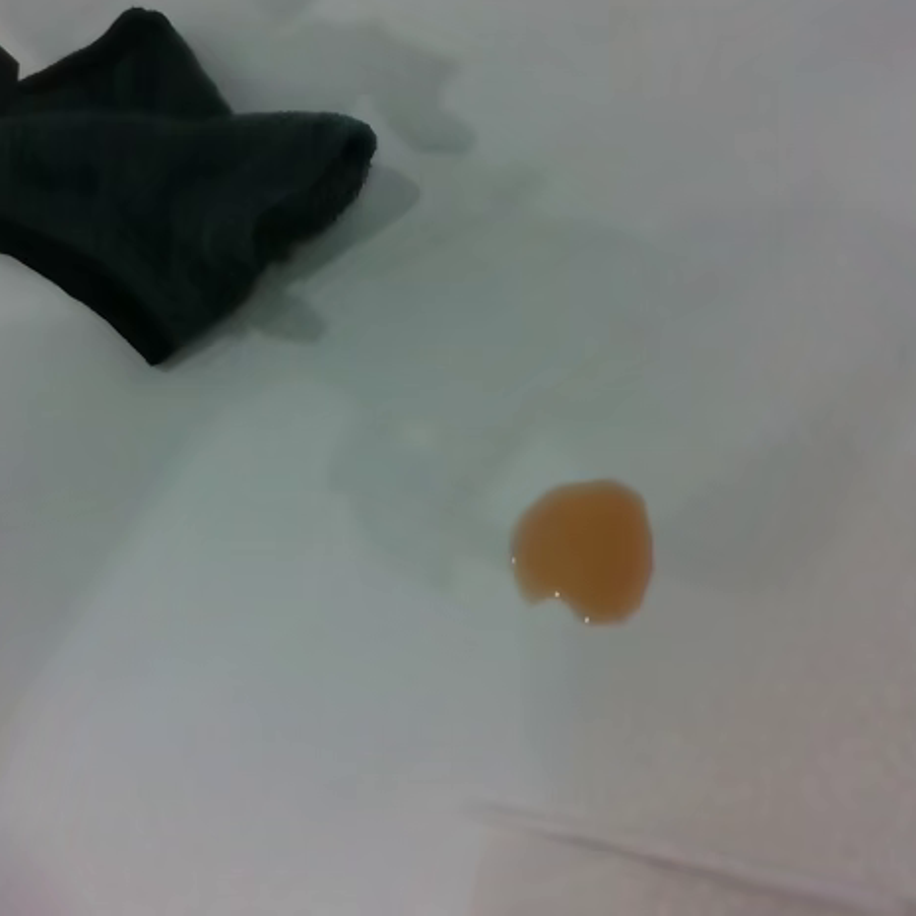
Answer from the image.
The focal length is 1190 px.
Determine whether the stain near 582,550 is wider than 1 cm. Yes.
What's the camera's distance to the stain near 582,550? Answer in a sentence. The estimated depth of the stain near 582,550 from the camera is 26.7 cm.
